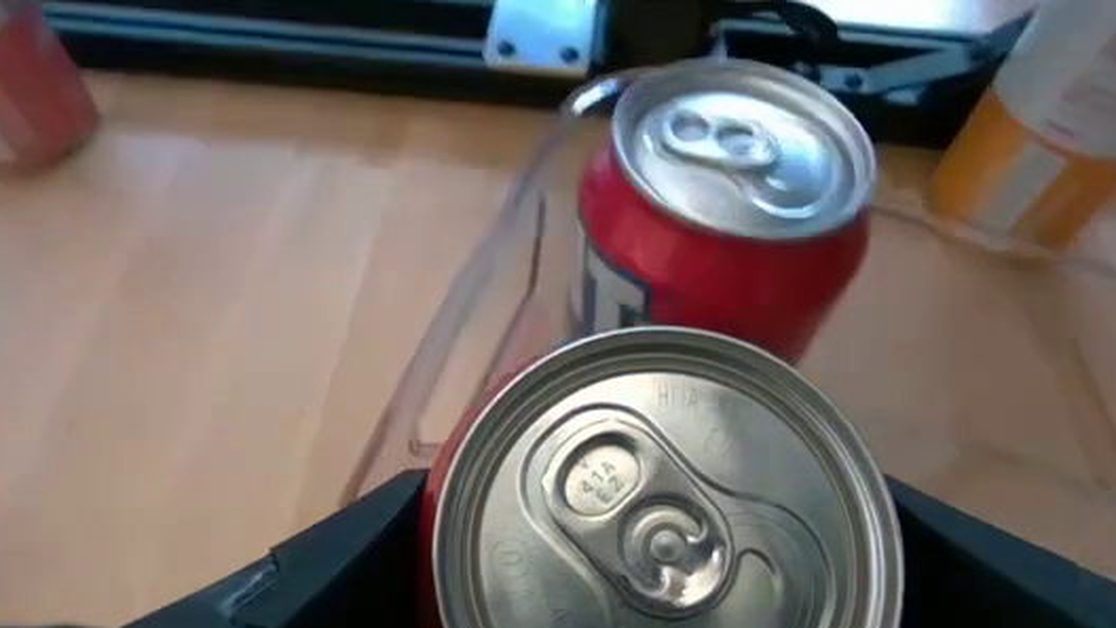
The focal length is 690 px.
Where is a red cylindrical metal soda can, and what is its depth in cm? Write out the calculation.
Position in the image: (726, 197)
Edges: (582, 186), (867, 223)
Span in pixels = sqrt((867 - 582)**2 + (223 - 186)**2) = 287 px
Physical span ~ 6.2 cm
Depth = focal length * physical span / span in pixels = 690 * 6.2 / 287 = 14.9 cm
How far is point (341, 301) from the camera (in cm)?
25.6
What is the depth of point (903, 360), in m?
0.26
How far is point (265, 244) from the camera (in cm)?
26.8
